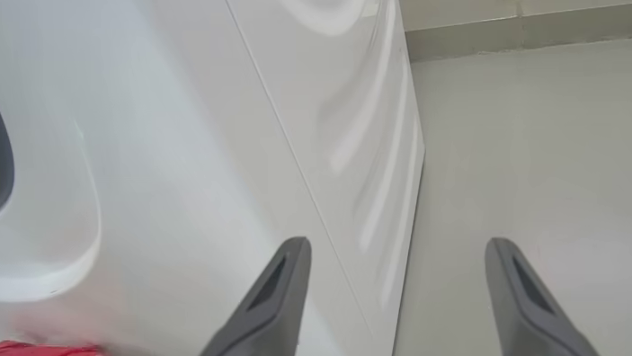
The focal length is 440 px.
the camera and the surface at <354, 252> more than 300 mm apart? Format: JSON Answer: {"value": true}
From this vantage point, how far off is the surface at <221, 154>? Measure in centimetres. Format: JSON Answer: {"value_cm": 22.4}
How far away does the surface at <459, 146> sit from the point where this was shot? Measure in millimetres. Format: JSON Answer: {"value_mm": 754}
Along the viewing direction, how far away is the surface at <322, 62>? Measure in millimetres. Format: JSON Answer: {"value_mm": 334}
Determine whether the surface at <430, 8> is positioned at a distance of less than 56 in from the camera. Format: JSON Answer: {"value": true}
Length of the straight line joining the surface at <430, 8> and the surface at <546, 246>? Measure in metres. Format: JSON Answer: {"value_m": 0.709}
